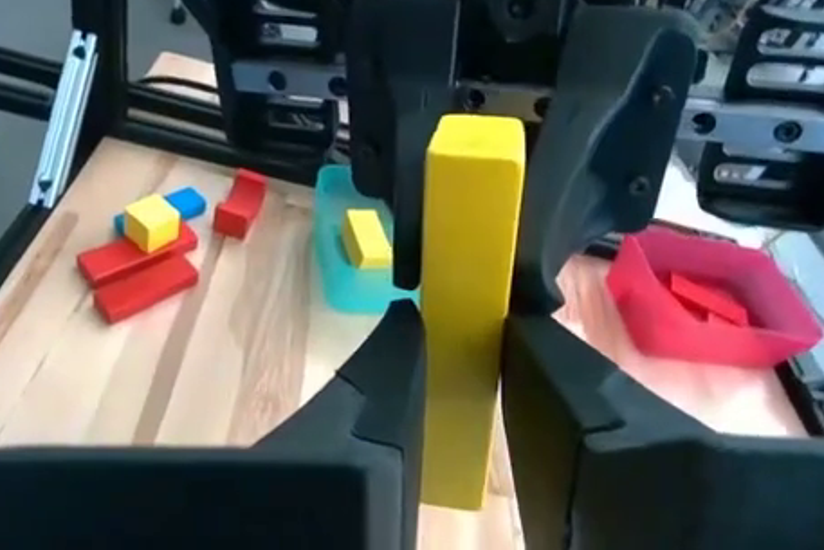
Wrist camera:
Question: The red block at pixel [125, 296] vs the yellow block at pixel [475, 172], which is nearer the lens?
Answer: The nearer one is the yellow block.

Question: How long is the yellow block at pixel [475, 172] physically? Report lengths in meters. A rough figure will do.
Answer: It measures roughly 0.07 m.

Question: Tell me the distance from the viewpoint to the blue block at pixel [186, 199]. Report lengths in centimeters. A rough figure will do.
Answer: It's roughly 52 cm from the lens.

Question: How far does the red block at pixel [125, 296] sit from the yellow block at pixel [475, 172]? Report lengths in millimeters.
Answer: Roughly 414 mm in a straight line.

